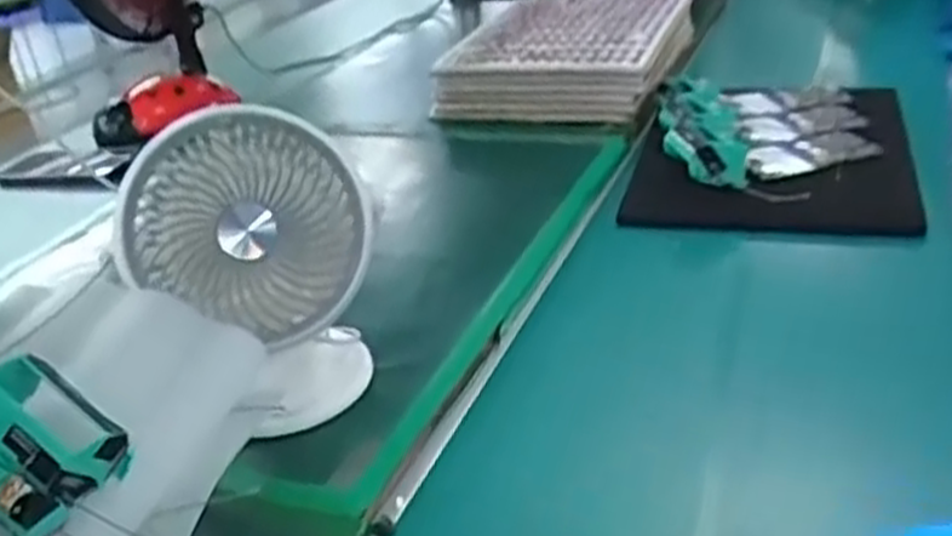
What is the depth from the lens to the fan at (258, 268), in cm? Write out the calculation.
Edges: (252, 105), (252, 437)
True size across the view ≈ 19.3 cm
Size in the image = 437 − 105 = 332 px
Focal length ≈ 950 px
Depth = focal length × true size ÷ size in the image = 950 × 19.3 ÷ 332 = 55.2 cm
